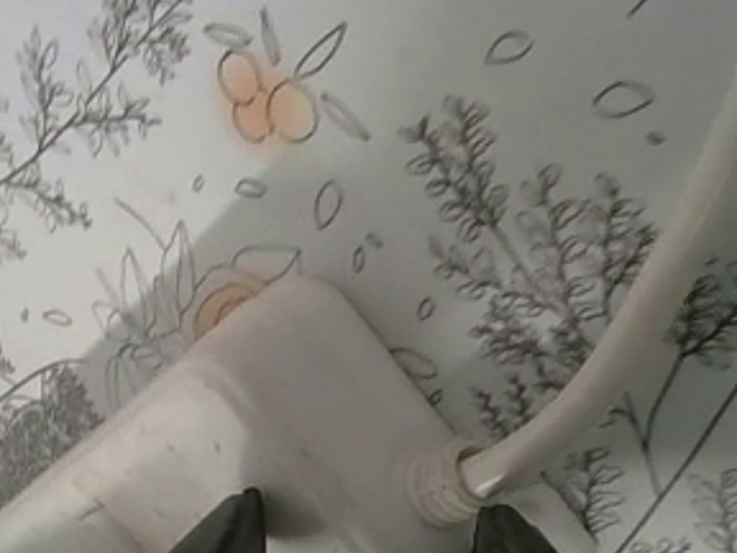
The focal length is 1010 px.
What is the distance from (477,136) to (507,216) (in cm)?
1.1

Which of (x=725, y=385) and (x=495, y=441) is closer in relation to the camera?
(x=725, y=385)

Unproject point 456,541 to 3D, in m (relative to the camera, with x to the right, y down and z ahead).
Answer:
(0.013, 0.040, 0.150)

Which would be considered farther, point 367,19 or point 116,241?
point 116,241

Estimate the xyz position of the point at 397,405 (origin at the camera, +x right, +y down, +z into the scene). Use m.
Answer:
(0.005, 0.020, 0.155)

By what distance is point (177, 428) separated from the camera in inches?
6.04

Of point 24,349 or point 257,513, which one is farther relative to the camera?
point 24,349

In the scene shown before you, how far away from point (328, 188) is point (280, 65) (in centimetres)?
1.9

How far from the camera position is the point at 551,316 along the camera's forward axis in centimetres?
13.8

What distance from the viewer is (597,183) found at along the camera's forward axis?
0.125 metres

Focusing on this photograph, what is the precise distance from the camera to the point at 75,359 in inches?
8.47

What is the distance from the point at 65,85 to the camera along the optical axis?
174 mm

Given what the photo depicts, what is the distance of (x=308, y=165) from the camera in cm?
15.1

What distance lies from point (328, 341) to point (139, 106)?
1.95 inches

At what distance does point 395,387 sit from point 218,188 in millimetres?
43

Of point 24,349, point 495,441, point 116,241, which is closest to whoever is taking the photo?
point 495,441

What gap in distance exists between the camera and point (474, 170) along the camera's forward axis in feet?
0.442

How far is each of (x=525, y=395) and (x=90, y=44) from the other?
0.290ft

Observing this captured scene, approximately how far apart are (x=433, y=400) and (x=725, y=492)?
47mm

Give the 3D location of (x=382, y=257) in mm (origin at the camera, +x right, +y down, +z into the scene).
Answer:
(2, -3, 151)

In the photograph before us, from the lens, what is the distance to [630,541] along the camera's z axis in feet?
0.491

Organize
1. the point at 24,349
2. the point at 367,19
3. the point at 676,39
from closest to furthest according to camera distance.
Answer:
the point at 676,39 → the point at 367,19 → the point at 24,349

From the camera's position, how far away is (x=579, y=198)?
0.128 m
